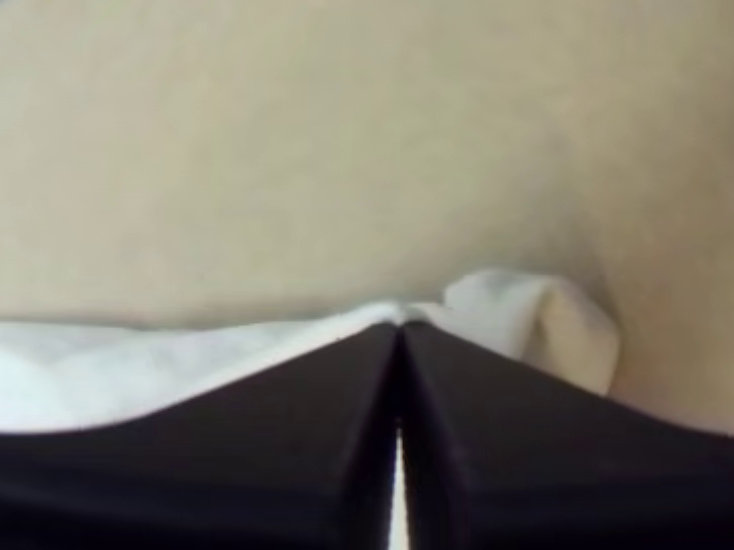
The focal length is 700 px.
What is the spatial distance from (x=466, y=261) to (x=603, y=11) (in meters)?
0.090

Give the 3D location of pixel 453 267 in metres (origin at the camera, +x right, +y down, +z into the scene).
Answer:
(0.026, -0.002, 0.210)

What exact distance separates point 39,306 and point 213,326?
10.1cm

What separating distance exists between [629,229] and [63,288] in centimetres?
22.7

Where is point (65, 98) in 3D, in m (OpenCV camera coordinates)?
(-0.144, -0.079, 0.300)

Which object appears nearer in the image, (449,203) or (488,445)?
(488,445)

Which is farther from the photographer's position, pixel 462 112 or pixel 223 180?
pixel 223 180

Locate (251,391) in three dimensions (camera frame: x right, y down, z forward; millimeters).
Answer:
(-12, 12, 72)

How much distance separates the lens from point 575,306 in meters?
0.167

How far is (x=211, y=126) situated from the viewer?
25.8 centimetres

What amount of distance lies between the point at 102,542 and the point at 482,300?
5.26 inches

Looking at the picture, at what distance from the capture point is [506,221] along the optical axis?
8.05 inches

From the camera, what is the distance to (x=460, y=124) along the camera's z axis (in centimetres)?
21.4

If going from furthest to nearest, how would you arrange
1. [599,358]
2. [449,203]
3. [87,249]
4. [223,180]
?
[87,249]
[223,180]
[449,203]
[599,358]

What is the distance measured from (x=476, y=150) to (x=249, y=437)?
167mm

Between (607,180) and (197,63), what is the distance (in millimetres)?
168

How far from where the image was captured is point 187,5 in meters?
0.274

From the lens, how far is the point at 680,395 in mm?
177

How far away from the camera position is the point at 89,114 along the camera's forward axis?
0.954ft

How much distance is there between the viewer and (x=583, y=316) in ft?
0.554

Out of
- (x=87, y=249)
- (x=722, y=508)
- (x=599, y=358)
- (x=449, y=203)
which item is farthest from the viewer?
(x=87, y=249)

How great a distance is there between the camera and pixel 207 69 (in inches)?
10.36

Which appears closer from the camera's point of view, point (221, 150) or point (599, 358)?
point (599, 358)
